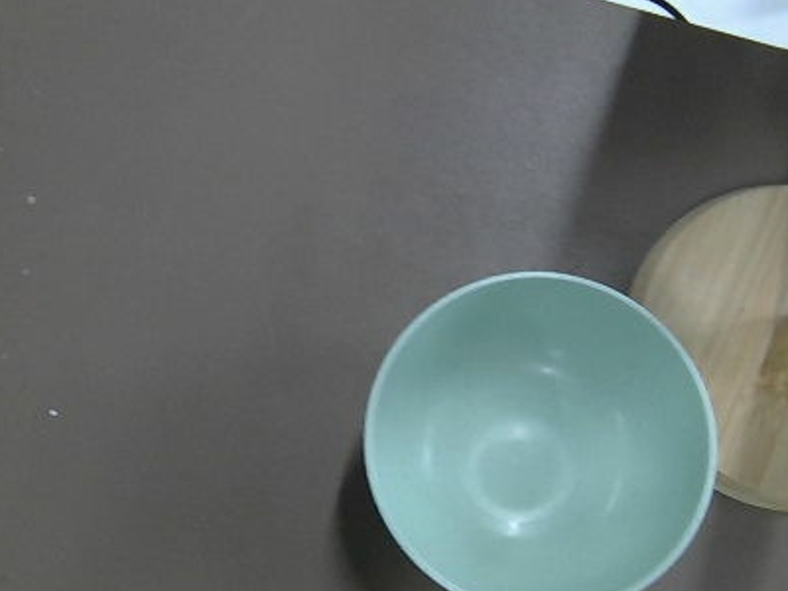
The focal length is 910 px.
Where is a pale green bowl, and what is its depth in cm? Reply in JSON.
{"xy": [540, 432], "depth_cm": 39.9}
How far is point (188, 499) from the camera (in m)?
0.398
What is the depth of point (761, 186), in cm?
43.3
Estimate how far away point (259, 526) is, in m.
0.397
